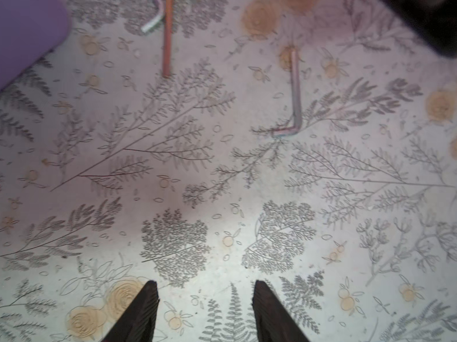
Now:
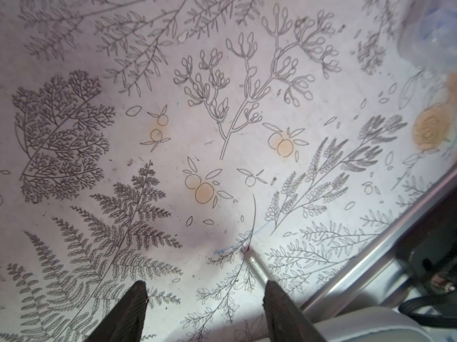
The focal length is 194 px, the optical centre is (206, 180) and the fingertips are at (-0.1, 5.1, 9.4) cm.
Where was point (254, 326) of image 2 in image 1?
out of view
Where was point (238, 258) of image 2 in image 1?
out of view
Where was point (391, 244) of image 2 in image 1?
out of view
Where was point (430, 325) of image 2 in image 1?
out of view
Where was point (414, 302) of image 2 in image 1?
out of view
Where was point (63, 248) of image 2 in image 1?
[247, 303]
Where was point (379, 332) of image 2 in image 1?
out of view
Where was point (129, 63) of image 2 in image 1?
[335, 210]
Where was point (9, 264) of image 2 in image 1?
[211, 299]
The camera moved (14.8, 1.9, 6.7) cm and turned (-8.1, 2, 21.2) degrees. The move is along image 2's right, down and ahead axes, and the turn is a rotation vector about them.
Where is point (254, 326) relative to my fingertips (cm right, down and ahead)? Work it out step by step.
Same point in image 1: out of view, so can't triangulate
Estimated depth ≈ 14.1 cm
Right of the camera ≈ 3.5 cm
Down from the camera ≈ 9.9 cm
From the fingertips = (right, down, depth) - fingertips = (3.5, 9.9, 14.1) - (-0.1, 5.1, 9.4) = (3.6, 4.8, 4.7) cm
If I closed now, would that point be between the fingertips? no
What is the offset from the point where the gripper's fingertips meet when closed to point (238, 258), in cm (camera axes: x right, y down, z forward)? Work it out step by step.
Same point in image 1: out of view, so can't triangulate
Estimated depth ≈ 13.1 cm
Right of the camera ≈ 2.2 cm
Down from the camera ≈ 4.9 cm
From the fingertips = (right, down, depth) - fingertips = (2.2, 4.9, 13.1) - (-0.1, 5.1, 9.4) = (2.3, -0.2, 3.7) cm
If I closed now, would that point be between the fingertips? no
